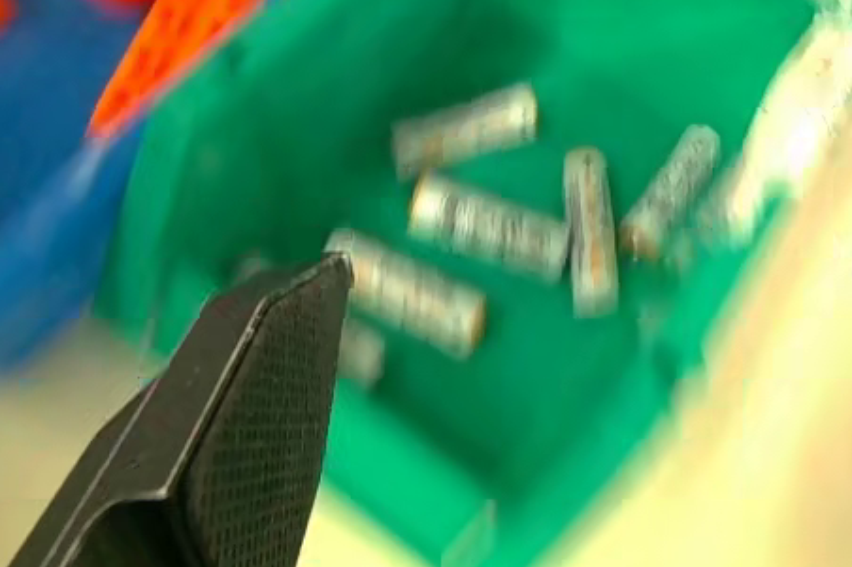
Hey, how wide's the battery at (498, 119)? ~0.018 metres
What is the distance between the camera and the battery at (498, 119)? ~0.241 metres
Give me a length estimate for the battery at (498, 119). ~0.048 metres
